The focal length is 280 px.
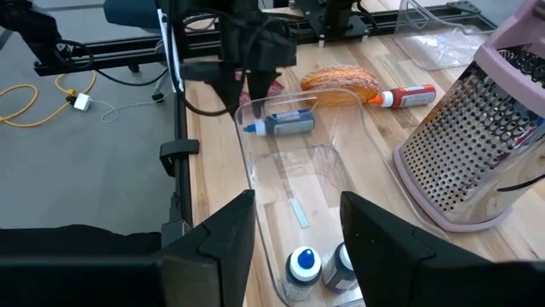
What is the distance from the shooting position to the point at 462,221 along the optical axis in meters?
0.34

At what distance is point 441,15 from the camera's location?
706 mm

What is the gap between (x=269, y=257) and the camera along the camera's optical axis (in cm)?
34.3

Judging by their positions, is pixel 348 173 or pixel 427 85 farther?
pixel 427 85

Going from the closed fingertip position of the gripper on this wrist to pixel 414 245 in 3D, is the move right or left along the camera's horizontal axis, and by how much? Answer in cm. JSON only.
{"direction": "right", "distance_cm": 2.2}

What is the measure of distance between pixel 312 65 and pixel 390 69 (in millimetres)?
165

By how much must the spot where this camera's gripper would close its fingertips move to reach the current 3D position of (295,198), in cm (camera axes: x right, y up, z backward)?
(2.2, -4.3, -28.7)

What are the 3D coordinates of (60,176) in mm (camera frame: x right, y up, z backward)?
(-1119, -116, -1439)

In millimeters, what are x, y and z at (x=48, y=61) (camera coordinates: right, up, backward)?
(-440, 183, -538)

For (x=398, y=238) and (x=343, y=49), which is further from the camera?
(x=343, y=49)

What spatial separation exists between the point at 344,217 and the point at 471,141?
0.28 m

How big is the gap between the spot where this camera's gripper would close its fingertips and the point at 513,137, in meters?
0.27

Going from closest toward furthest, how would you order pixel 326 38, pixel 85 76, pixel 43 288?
1. pixel 43 288
2. pixel 326 38
3. pixel 85 76

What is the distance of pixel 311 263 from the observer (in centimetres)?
24.7

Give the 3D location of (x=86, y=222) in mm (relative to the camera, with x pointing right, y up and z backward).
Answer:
(-875, -315, -1286)

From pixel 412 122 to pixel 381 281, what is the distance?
480mm

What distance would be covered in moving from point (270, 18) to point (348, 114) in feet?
0.74

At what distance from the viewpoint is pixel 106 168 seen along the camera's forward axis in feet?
4.84

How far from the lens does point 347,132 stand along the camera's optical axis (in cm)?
47.4

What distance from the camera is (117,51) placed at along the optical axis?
1.944ft

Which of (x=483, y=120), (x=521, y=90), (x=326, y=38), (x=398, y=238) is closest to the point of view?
(x=398, y=238)

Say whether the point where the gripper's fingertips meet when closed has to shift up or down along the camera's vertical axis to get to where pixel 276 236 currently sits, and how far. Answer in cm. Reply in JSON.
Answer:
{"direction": "down", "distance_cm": 8.8}

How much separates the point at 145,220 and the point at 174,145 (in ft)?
3.32

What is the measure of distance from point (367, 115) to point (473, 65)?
217 millimetres

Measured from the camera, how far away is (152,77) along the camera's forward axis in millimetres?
1946

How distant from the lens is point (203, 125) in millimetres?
481

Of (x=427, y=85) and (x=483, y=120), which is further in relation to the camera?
(x=427, y=85)
